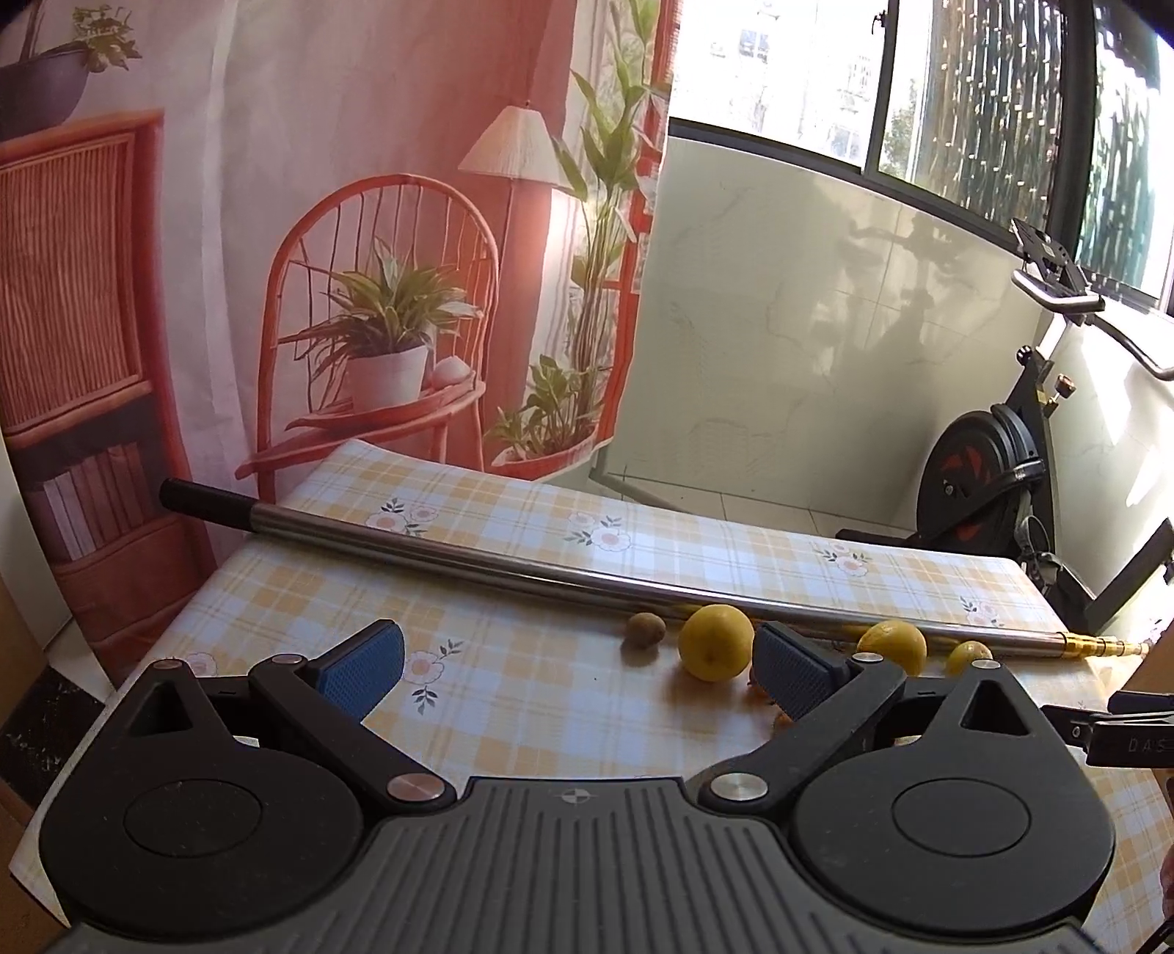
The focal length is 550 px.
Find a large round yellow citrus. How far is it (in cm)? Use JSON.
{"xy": [715, 643], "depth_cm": 36.5}
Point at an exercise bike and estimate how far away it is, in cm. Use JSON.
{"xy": [988, 478], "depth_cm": 108.2}
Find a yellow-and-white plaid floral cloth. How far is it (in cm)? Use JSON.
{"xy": [511, 687], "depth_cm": 36.1}
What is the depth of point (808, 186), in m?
1.174
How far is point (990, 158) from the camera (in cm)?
114.4
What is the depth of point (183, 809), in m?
0.046
